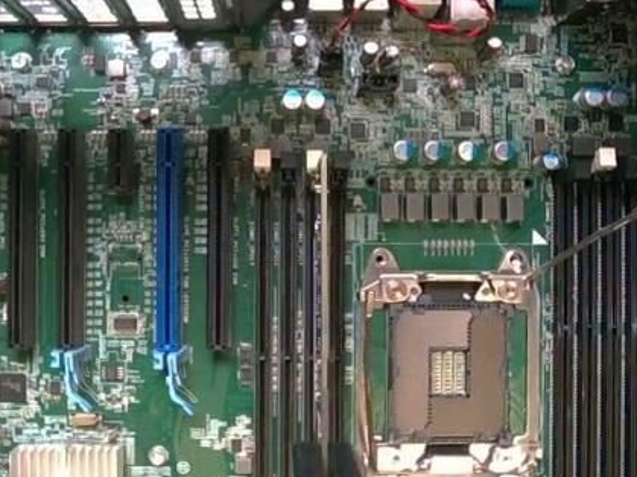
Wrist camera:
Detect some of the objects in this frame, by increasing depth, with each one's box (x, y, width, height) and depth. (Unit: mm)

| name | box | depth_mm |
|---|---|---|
| black RAM slot | [322, 153, 26, 289] | 233 |
| blue PCIe slot | [154, 128, 39, 287] | 241 |
| black PCIe slot | [6, 129, 32, 220] | 242 |
| black RAM slot | [106, 129, 32, 65] | 244 |
| black RAM slot | [207, 128, 27, 224] | 246 |
| black PCIe slot | [58, 129, 29, 217] | 247 |
| black PCIe slot | [301, 181, 18, 260] | 250 |

